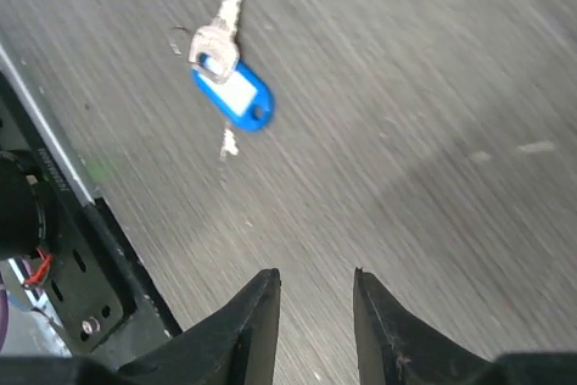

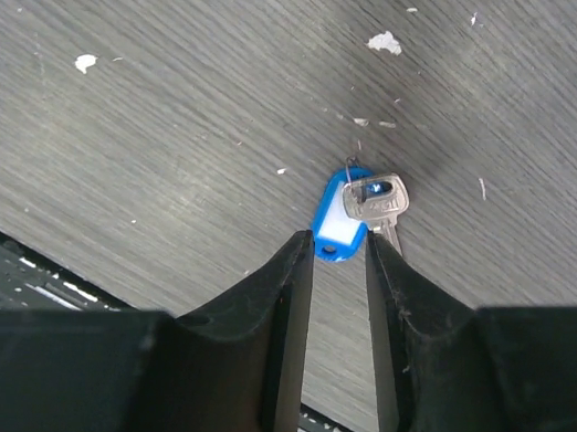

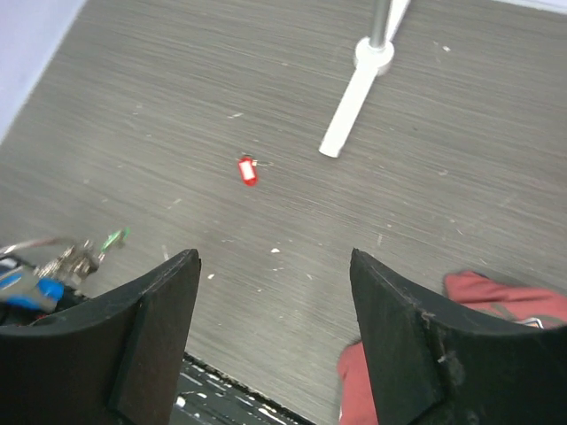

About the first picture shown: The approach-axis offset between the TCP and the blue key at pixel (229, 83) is 3.8 inches.
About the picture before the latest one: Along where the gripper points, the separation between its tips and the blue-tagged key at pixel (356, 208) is 0.8 inches.
